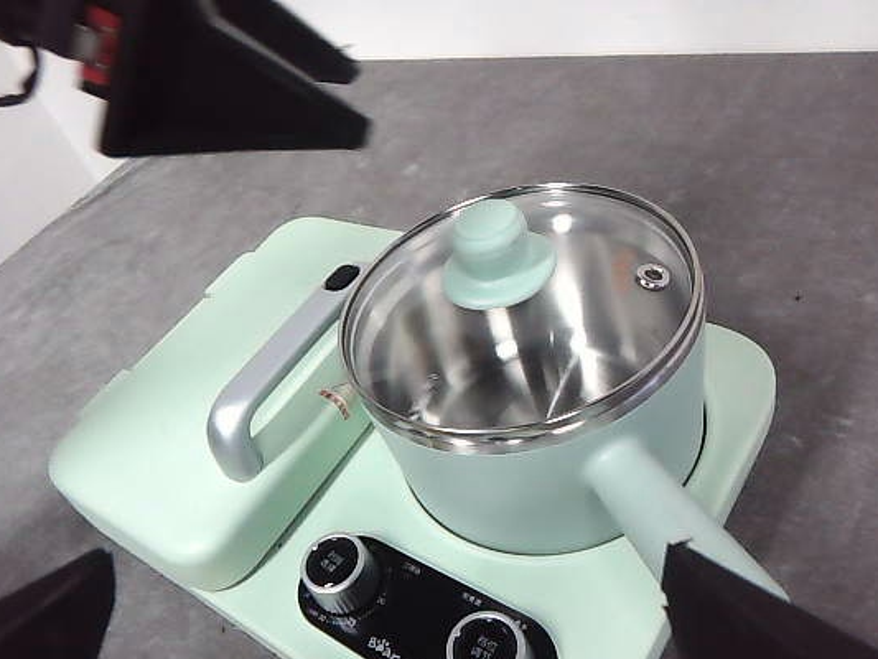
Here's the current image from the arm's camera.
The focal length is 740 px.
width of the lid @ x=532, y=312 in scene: 98 mm
